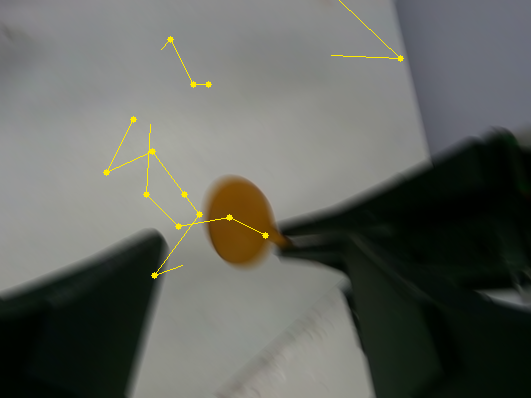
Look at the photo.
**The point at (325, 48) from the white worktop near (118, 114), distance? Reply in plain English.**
Roughly 0.337 metres in a straight line.

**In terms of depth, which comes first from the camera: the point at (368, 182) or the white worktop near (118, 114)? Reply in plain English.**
The nearer one is the white worktop near (118, 114).

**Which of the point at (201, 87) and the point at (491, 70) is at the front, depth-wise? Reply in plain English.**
The point at (201, 87) is nearer.

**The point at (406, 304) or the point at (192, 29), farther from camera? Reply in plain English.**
The point at (192, 29), by depth.

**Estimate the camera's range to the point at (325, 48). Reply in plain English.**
That's 0.541 metres.

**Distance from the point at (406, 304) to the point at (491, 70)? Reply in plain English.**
The distance is about 0.711 metres.

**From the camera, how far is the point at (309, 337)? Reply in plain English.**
0.521 metres, roughly.

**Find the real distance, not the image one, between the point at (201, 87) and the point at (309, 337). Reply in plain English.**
Somewhere around 0.380 metres.

